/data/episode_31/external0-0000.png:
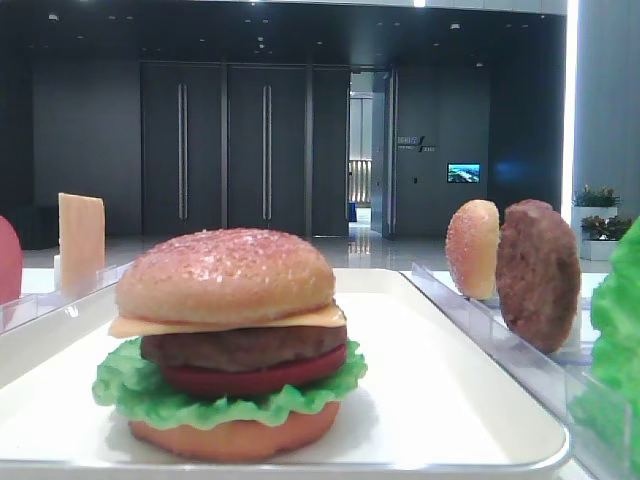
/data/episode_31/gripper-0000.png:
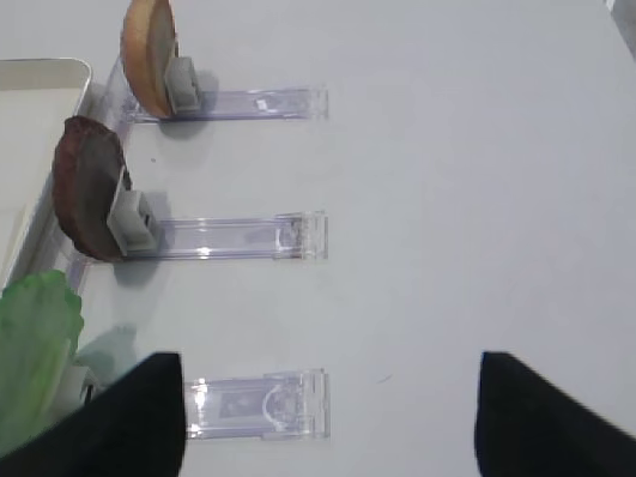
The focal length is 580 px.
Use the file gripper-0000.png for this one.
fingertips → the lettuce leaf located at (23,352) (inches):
8.4
